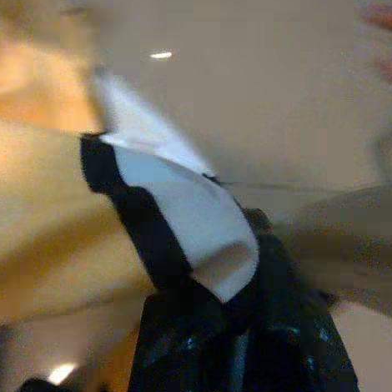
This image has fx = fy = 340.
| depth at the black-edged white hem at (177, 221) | 6.0cm |
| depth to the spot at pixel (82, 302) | 6.2cm |
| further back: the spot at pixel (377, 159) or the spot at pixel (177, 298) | the spot at pixel (377, 159) |
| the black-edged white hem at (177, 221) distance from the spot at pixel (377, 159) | 91.6cm |
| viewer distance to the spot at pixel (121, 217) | 6.1cm |
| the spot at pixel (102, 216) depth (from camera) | 6.2cm |
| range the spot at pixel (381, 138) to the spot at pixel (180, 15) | 59.8cm |
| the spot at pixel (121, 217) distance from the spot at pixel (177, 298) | 1.7cm |
